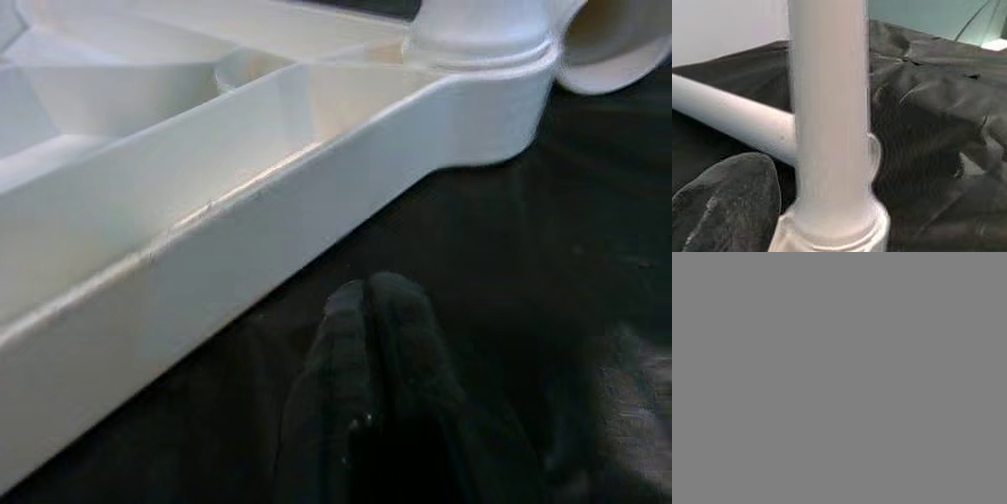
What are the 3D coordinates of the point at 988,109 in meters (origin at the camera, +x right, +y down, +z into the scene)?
(0.141, -0.016, 0.428)

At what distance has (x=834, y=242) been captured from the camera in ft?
0.782

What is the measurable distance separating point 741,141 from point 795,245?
6.90 inches

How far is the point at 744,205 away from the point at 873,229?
178 mm

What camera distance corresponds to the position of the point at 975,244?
27.5cm

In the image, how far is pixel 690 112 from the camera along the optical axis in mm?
436

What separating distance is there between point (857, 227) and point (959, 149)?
153mm

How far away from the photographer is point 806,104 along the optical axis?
0.224 metres

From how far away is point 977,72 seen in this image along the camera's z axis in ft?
1.696

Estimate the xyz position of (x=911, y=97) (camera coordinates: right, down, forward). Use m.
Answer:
(0.074, -0.029, 0.467)

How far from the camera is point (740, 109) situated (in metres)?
0.395

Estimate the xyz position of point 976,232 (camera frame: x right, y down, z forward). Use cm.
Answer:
(8.5, 6.6, 28.4)

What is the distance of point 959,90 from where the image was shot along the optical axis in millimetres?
472

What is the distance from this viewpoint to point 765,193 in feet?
0.314

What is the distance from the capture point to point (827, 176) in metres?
0.236

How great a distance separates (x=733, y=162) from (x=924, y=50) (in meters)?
0.533

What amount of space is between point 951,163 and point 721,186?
0.952ft
